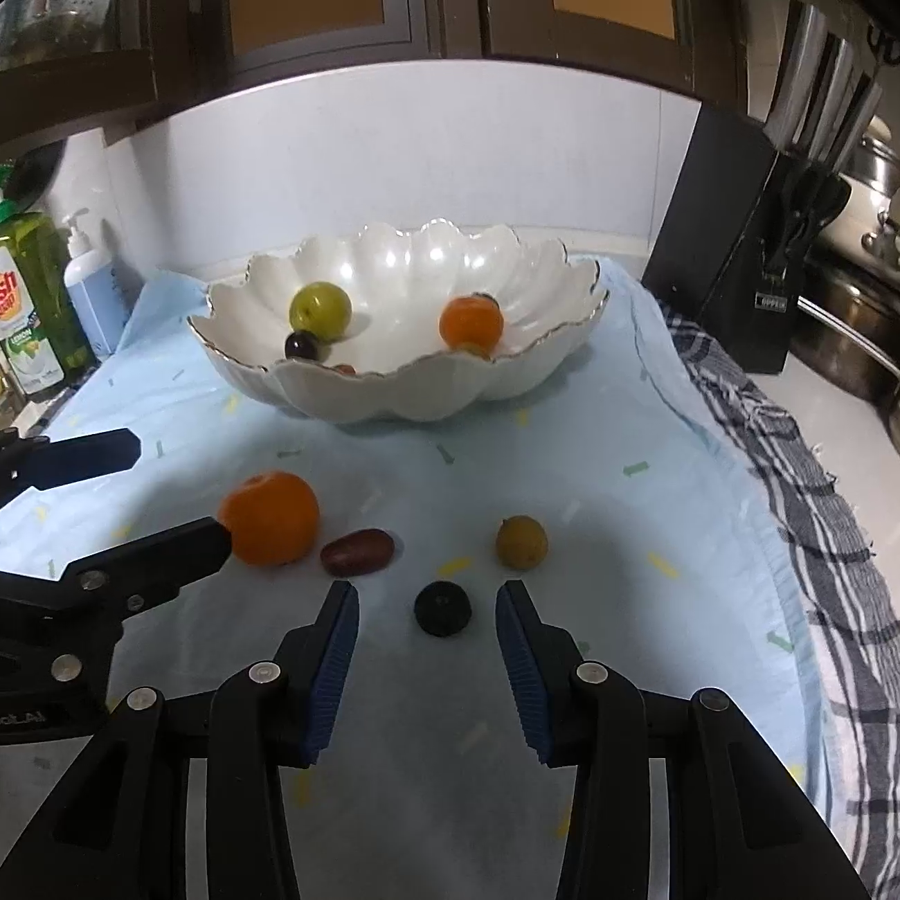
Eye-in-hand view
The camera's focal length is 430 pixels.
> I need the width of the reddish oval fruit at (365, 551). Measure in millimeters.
18 millimeters
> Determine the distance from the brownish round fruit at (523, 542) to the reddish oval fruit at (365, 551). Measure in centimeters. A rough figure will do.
7 centimeters
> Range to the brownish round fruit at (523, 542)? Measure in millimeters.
169 millimeters
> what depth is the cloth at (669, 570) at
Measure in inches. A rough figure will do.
6 inches
